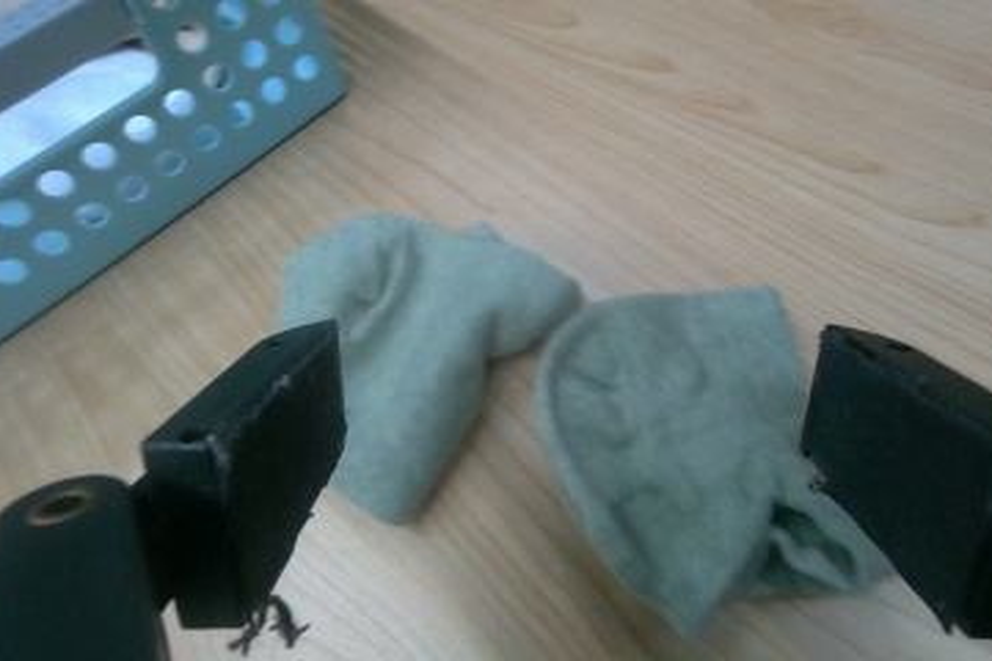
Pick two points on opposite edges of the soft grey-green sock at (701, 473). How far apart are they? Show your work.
True span ≈ 7.4 cm
Endpoints: (631, 299), (750, 592)
Apparent span = √((750 - 631)² + (592 - 299)²) = 316 px
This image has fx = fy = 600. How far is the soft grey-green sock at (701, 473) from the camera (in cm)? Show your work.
Distance from the camera = focal length × true span / apparent span = 600 × 7.4 / 316 = 14.1 cm
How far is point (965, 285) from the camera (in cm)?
17.6
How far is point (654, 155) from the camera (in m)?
0.213
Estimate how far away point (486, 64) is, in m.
0.246
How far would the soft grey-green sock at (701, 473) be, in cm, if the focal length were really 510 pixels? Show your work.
Distance from the camera = focal length × true span / apparent span = 510 × 7.4 / 316 = 11.9 cm
